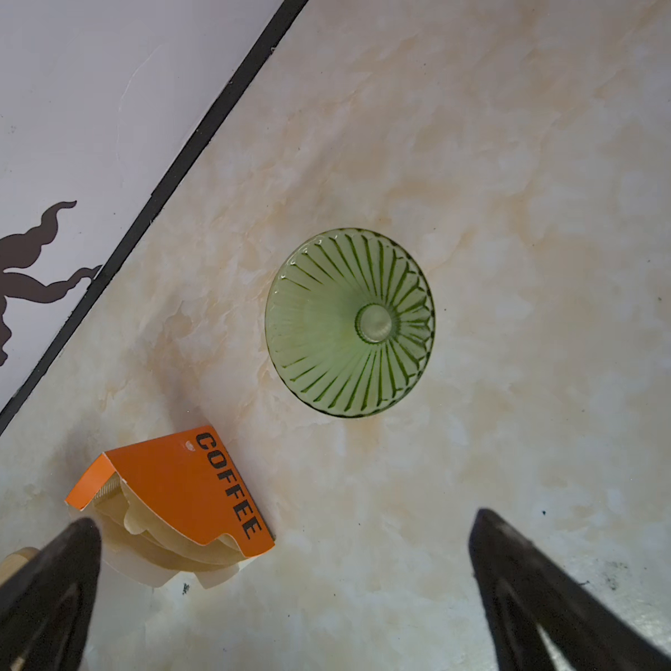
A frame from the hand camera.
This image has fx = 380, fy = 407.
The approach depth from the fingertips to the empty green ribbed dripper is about 15.2cm.
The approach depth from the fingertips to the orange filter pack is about 12.7cm.
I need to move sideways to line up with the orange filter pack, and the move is 6.7cm left.
